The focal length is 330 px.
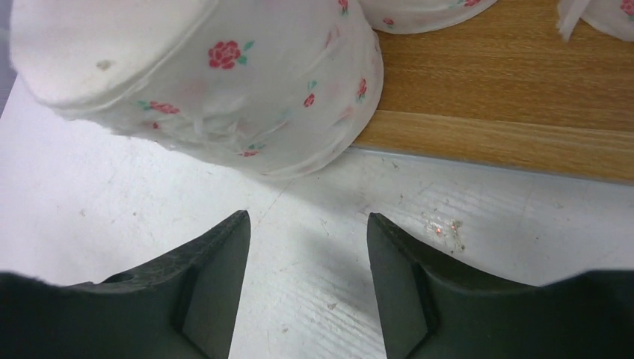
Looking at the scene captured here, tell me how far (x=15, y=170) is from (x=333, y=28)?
42.3 centimetres

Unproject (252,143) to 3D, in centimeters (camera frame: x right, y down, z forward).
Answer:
(-2.4, -1.4, 12.6)

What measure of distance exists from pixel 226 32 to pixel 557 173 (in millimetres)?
142

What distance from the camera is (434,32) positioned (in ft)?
0.55

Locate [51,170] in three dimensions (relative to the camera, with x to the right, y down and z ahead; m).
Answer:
(-0.269, -0.008, 0.327)

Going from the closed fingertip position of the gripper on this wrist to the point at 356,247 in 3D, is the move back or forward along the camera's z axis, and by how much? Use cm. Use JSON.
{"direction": "forward", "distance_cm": 2.9}

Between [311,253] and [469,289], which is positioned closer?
[469,289]

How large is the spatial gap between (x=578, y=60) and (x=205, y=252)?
167 millimetres

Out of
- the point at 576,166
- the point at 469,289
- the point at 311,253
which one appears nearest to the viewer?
the point at 469,289

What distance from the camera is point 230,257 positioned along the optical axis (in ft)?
0.37

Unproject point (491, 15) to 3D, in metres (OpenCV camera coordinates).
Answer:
(0.086, -0.079, 0.156)

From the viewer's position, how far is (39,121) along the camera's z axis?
35.3 cm

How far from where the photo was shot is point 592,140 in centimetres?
13.1

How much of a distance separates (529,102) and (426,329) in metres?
0.12

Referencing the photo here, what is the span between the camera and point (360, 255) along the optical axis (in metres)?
0.18

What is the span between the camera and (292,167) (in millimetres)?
168

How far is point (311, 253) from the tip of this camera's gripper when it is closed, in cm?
4.7

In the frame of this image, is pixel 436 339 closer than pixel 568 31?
Yes

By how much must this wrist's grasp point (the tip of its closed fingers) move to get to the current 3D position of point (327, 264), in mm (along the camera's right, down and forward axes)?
(10, 30, 35)

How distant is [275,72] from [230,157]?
0.170ft

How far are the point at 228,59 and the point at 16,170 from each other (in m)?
0.41

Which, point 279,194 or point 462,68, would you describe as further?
point 279,194

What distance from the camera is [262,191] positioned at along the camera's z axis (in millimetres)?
211

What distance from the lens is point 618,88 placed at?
0.13 metres

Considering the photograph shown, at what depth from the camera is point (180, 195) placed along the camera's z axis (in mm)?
243

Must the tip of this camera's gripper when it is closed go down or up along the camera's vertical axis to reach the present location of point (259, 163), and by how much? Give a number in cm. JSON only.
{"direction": "up", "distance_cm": 2.6}

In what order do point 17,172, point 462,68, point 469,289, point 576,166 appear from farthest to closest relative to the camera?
point 17,172 > point 462,68 > point 576,166 > point 469,289
